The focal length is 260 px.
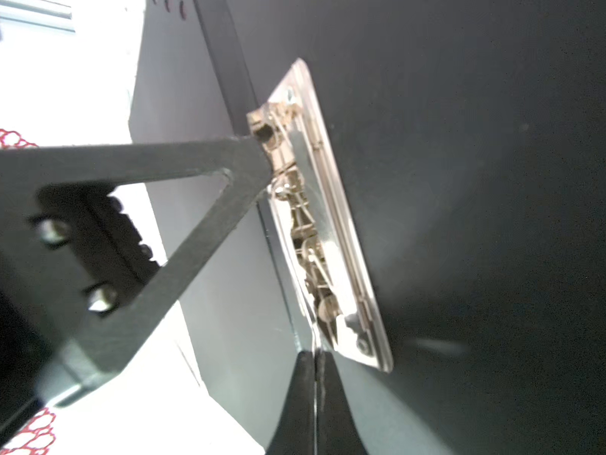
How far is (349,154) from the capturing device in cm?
7.4

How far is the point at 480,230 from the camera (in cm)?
5.3

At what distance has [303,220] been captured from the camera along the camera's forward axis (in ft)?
0.31

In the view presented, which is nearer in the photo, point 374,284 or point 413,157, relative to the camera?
point 413,157

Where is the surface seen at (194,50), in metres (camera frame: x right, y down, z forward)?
(-0.052, -0.080, 0.123)

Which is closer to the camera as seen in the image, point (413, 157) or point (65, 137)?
point (413, 157)

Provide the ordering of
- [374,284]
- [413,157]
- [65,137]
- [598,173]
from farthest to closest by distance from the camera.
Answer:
1. [65,137]
2. [374,284]
3. [413,157]
4. [598,173]

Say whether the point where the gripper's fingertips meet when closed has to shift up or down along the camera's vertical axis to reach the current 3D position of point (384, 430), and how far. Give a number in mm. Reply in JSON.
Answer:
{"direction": "down", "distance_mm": 23}

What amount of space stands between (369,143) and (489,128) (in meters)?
0.03

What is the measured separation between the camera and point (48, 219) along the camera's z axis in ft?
0.25

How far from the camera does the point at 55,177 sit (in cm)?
7.4

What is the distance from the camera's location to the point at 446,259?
0.06 metres

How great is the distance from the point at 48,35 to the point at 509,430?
0.73 m

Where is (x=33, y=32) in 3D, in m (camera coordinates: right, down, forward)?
(-0.452, -0.309, 0.446)

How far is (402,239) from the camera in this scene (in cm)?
6.9

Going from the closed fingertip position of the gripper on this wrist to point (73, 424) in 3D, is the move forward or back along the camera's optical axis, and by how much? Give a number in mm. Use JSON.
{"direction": "forward", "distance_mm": 369}

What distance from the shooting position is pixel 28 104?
444 mm

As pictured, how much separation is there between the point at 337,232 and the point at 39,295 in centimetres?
8.3

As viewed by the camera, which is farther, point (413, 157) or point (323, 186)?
point (323, 186)

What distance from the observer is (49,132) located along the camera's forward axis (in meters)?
0.46

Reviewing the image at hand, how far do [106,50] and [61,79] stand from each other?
29.3 cm

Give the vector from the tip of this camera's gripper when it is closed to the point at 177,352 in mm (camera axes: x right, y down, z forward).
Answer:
(-188, 123, 294)

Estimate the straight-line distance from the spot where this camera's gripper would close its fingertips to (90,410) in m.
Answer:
0.59

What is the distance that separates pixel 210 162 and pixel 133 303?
4.8cm

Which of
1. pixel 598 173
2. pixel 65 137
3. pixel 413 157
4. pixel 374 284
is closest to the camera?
pixel 598 173

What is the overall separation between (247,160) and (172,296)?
0.162ft

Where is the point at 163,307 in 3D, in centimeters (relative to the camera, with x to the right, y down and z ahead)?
(-4.3, 2.3, 8.2)
